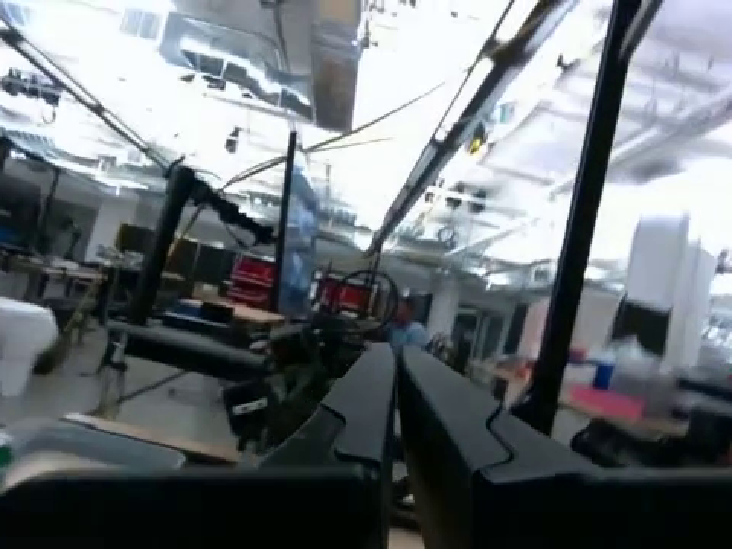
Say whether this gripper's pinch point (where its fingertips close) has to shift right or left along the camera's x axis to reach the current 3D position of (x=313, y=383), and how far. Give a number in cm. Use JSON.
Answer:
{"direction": "left", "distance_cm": 7.0}

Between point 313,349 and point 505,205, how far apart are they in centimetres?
453.1

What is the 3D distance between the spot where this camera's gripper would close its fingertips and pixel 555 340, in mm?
730

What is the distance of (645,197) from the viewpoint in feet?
13.109

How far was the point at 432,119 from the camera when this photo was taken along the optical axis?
431.4 cm

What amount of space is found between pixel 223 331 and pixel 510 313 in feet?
13.298

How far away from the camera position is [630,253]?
12.958ft

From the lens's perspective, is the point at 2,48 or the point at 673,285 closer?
the point at 673,285

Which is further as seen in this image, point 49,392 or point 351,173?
point 351,173

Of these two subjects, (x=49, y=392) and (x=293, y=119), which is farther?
(x=293, y=119)

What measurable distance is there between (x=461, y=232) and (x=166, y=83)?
311.6cm

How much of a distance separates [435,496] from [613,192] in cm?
457.6

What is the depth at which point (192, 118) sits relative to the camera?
15.546ft

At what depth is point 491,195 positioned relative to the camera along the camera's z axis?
4879 mm

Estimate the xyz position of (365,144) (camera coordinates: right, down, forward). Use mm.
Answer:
(-12, -1230, 4681)

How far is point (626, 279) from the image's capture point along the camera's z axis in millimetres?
3911

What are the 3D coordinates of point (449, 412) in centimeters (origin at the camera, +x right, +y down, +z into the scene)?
(1.2, 2.1, 7.4)

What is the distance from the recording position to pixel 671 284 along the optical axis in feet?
12.619

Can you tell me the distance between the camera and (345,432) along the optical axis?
0.066 meters

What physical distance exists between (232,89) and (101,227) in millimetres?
1840

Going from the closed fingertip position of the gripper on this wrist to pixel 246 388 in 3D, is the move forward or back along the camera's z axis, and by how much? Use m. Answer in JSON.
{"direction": "forward", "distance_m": 0.501}

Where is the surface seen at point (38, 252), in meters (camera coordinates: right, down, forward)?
(-2.925, -0.197, 4.299)

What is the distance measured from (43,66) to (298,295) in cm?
469.5

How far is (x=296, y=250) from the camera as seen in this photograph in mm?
1236

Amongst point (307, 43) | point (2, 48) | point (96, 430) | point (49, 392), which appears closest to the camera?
point (96, 430)

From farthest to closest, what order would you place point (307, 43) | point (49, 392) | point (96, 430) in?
point (307, 43) > point (49, 392) > point (96, 430)

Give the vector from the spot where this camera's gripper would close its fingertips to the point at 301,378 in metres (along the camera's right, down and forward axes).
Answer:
(-0.085, 0.105, 0.479)
